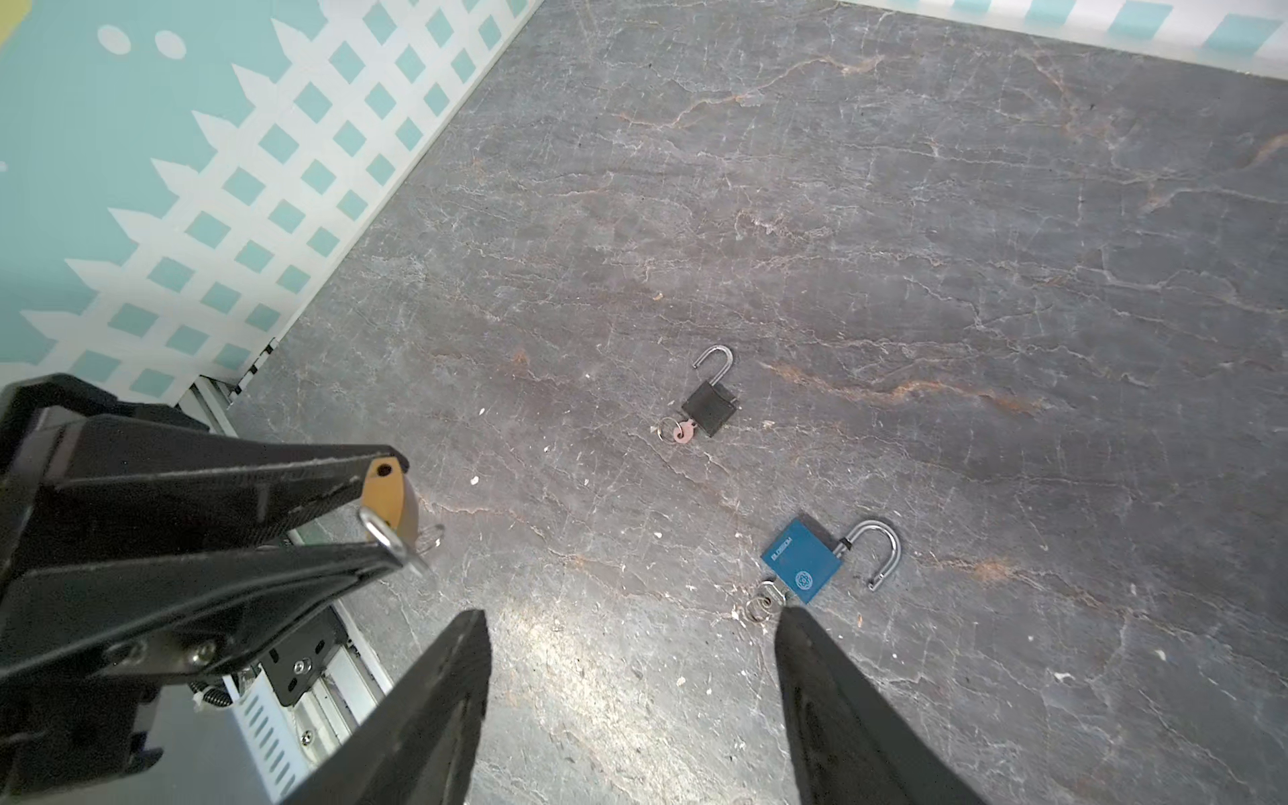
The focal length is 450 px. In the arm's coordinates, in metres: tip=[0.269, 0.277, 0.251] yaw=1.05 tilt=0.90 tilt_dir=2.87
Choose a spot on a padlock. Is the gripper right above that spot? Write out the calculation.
Padlock: pixel (708, 406)
Spot straight below the gripper: (733, 603)
Offset right in the image: about -0.006 m
Offset up in the image: about 0.127 m
Image right, in the arm's axes = (cos(yaw), sin(yaw)) = (cos(1.05), sin(1.05)) = (0.498, 0.867)
Image up, in the arm's axes = (-sin(yaw), cos(yaw)) = (-0.867, 0.498)
Move = offset right * image right + offset up * image up = -0.006 * (0.498, 0.867) + 0.127 * (-0.867, 0.498) = (-0.113, 0.058) m
Goal = tip + move = (0.269, 0.277) + (-0.113, 0.058) = (0.156, 0.335) m
Length of the move = sqrt((-0.113)^2 + 0.058^2) = 0.127 m
Lined up (within 0.02 m)? 0.127 >= 0.02, so no
